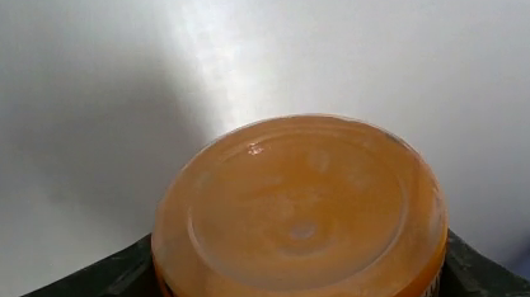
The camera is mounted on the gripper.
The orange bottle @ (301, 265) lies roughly 5.5cm from the fingertips.
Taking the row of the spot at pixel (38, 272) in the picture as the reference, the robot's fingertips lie above it.
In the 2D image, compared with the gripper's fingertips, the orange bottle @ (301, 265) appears lower.
